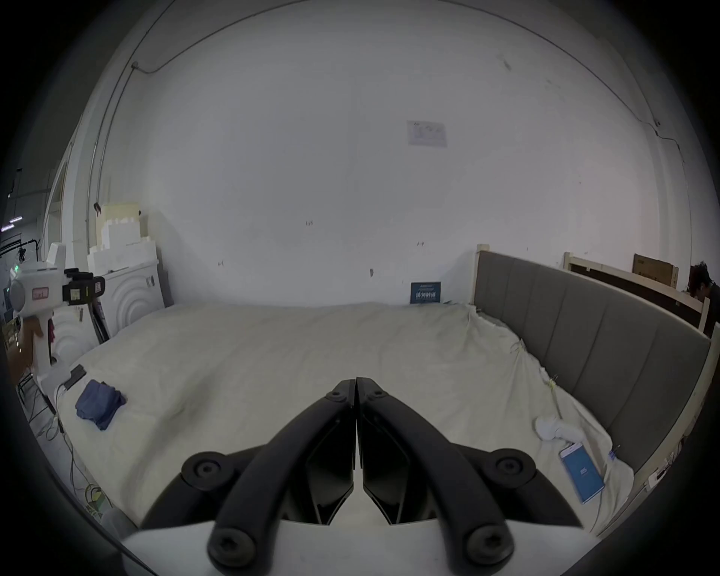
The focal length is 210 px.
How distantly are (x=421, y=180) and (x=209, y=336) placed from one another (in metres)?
1.301

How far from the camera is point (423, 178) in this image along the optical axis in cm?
103.1

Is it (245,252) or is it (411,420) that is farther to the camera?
(245,252)

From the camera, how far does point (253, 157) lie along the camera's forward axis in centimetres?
101.8

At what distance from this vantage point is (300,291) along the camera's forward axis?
1.222 metres

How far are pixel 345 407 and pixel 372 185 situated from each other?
1.149m

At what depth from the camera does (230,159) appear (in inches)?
40.04

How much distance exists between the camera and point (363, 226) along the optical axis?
1.116m

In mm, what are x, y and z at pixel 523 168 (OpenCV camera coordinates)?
(1043, -769, 951)

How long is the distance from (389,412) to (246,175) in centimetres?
140.2

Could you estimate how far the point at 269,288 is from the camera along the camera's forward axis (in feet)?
4.019

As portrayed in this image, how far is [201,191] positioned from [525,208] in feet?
6.956

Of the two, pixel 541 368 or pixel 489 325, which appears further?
pixel 489 325

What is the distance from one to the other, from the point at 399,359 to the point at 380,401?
60.6 centimetres

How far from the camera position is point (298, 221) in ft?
3.674

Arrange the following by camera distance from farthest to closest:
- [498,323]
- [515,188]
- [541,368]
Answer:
[515,188], [498,323], [541,368]

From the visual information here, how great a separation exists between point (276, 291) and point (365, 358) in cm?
79.6

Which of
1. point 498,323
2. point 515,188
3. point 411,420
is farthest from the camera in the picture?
point 515,188

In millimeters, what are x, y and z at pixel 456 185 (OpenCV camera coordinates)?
(538, -577, 1027)

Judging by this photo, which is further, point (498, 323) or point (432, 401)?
point (498, 323)

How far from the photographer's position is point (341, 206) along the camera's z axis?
3.580ft

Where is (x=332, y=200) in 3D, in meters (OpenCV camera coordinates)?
(-0.151, -0.479, 1.084)

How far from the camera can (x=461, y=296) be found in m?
1.184
